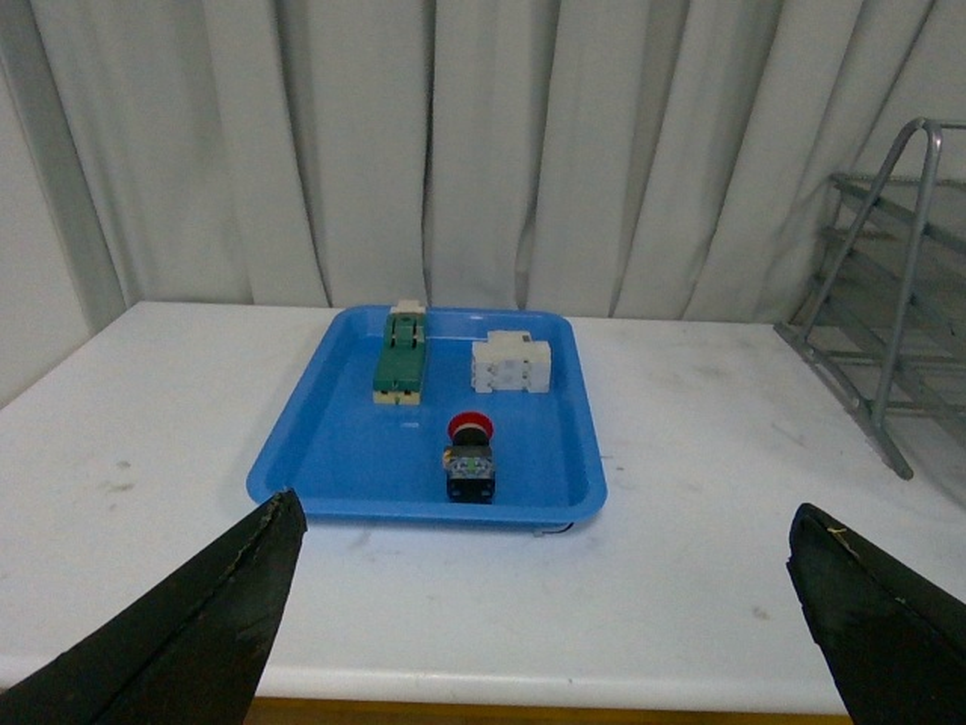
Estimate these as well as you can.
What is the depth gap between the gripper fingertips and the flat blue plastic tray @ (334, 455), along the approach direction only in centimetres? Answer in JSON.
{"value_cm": 32.6}
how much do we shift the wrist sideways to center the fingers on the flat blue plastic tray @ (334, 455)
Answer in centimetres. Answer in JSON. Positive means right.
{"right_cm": -13.3}
